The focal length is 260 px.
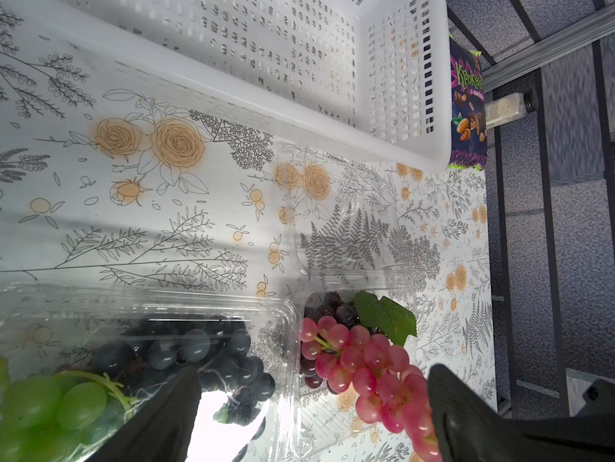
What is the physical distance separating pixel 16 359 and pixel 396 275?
1.232 feet

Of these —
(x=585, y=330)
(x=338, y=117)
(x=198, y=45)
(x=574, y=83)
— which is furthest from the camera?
(x=574, y=83)

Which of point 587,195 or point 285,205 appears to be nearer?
point 285,205

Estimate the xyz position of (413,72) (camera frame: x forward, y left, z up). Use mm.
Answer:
(309, -128, 179)

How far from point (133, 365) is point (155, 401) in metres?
0.103

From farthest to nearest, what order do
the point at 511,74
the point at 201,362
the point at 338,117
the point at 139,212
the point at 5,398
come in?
the point at 511,74 > the point at 338,117 > the point at 139,212 > the point at 201,362 > the point at 5,398

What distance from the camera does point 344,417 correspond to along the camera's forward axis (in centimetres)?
30.4

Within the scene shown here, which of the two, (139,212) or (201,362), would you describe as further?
(139,212)

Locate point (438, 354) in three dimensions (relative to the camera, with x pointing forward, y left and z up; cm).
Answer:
(42.8, -21.6, -19.1)

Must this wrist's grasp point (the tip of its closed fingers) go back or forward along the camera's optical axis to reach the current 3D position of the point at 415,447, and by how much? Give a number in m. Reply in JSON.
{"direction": "forward", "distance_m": 0.066}

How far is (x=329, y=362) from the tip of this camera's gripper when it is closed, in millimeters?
138

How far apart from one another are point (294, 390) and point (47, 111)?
11.41 inches

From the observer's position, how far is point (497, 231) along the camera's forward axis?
62.6 cm

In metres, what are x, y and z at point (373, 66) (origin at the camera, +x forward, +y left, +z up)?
(0.346, -0.089, 0.206)

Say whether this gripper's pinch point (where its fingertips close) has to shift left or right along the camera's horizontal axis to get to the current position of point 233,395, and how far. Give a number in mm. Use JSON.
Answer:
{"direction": "left", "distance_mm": 53}

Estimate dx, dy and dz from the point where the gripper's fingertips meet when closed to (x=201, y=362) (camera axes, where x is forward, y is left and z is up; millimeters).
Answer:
(76, 71, -31)

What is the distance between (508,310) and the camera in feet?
1.957

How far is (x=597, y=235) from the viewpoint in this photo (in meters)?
0.488

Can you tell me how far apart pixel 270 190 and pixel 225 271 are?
3.46 inches

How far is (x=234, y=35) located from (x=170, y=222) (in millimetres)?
183

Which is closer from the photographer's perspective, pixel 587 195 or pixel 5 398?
pixel 5 398

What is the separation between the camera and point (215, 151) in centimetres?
23.8

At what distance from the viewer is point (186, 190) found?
0.729 ft

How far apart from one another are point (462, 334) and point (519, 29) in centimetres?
59.4

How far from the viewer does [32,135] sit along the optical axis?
6.71 inches

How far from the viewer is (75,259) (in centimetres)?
17.8

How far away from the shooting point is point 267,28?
273 millimetres
